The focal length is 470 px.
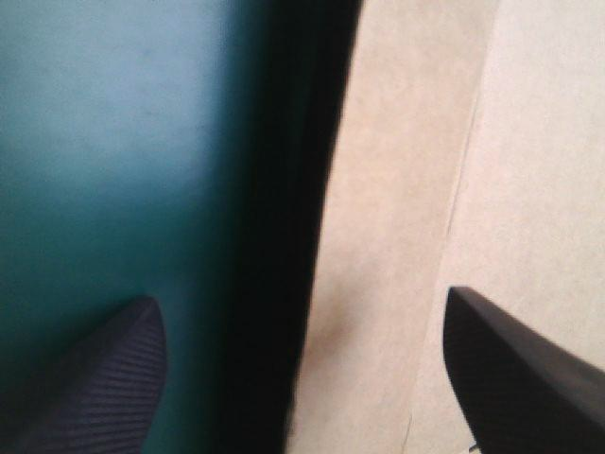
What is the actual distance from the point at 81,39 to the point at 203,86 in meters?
0.030

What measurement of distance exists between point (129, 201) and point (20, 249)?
2.6 centimetres

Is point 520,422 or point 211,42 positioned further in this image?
point 211,42

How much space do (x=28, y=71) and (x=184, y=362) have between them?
88 mm

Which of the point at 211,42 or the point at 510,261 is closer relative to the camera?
the point at 211,42

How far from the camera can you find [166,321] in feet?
0.433

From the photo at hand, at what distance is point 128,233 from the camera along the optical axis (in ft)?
0.399

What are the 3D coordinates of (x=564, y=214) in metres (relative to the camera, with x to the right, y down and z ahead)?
(0.144, 0.006, 0.256)

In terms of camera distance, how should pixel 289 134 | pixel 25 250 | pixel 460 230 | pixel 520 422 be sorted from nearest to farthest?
1. pixel 520 422
2. pixel 25 250
3. pixel 289 134
4. pixel 460 230

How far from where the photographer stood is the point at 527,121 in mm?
215

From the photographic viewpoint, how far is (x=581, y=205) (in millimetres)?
266

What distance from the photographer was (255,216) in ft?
0.462

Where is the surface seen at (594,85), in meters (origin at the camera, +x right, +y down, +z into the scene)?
(0.152, -0.061, 0.243)

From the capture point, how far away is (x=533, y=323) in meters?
0.263

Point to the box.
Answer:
(398,236)

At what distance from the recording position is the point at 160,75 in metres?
0.118

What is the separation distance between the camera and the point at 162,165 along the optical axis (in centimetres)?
12.3

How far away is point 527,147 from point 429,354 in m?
0.106
